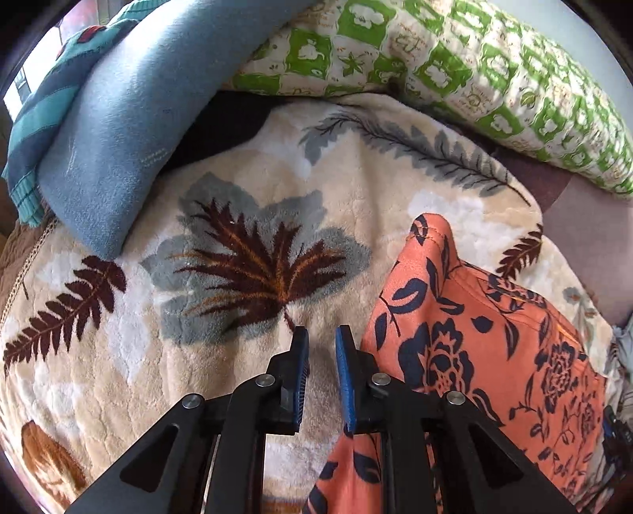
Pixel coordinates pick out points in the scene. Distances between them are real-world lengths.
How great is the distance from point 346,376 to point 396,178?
4.84 inches

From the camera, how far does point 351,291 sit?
4.99 inches

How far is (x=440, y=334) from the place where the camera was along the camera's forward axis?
4.58 inches

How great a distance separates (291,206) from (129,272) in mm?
102

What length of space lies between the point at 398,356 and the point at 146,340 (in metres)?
0.119

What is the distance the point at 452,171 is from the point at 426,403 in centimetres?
15.3

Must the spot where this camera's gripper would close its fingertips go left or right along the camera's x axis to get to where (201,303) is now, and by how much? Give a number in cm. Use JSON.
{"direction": "left", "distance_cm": 5.7}

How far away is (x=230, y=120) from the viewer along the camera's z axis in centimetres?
15.3

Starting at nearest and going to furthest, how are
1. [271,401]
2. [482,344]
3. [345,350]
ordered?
1. [271,401]
2. [345,350]
3. [482,344]

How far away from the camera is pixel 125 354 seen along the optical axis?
0.094 meters

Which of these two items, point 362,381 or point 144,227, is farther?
point 144,227

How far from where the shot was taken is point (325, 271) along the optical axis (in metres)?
0.129

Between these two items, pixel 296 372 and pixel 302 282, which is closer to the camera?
pixel 296 372

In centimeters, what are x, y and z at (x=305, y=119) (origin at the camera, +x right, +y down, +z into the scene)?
(-0.9, -10.7, 15.5)

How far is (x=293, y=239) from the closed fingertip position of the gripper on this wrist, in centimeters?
5.2

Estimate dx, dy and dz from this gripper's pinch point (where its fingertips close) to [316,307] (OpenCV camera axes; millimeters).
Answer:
(-1, -15, -8)

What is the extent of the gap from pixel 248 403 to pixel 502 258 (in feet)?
0.551

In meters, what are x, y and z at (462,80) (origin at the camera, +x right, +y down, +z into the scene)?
(0.103, -0.135, 0.115)

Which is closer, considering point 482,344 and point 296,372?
point 296,372

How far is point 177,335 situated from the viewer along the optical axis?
0.103 metres

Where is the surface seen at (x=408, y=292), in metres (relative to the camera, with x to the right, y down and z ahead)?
(0.039, 0.010, 0.104)

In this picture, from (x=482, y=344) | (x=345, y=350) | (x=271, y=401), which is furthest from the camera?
(x=482, y=344)

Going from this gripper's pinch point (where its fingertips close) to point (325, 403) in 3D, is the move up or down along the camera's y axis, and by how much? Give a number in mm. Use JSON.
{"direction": "down", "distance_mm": 31}

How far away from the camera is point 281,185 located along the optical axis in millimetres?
143

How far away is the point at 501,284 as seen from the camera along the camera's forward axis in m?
0.132

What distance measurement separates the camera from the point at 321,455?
103 mm

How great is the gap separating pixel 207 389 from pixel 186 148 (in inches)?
6.19
